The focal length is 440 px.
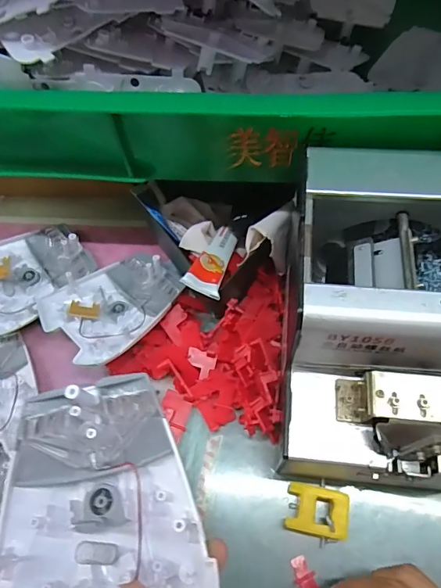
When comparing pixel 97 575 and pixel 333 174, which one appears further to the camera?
pixel 333 174

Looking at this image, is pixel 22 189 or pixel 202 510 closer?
pixel 202 510

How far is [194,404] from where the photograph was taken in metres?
0.336

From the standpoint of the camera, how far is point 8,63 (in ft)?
0.855

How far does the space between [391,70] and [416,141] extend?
111 mm

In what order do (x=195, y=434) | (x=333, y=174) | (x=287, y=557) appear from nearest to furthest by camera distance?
1. (x=333, y=174)
2. (x=287, y=557)
3. (x=195, y=434)

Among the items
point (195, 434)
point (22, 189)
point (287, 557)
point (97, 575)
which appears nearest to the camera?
point (97, 575)

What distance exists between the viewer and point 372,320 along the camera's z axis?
217 millimetres

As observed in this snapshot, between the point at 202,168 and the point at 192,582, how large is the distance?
28.9cm

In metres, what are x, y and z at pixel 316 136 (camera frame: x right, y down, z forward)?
(0.061, -0.100, 0.276)

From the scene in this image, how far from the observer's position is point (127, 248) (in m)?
0.419

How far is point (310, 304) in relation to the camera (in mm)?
219

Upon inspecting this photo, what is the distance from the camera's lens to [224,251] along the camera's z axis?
346mm

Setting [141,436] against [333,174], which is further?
[333,174]

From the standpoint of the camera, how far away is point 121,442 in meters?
0.211

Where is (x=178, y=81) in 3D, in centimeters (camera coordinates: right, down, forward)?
(-2.7, -13.5, 27.7)

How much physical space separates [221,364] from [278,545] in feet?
0.425

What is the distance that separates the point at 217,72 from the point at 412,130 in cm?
13.5

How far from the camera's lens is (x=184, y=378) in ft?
1.109

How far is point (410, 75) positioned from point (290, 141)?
0.138 meters

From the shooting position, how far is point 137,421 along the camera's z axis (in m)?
0.213

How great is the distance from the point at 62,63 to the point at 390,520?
14.95 inches

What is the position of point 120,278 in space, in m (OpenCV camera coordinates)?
(-0.090, -0.014, 0.391)
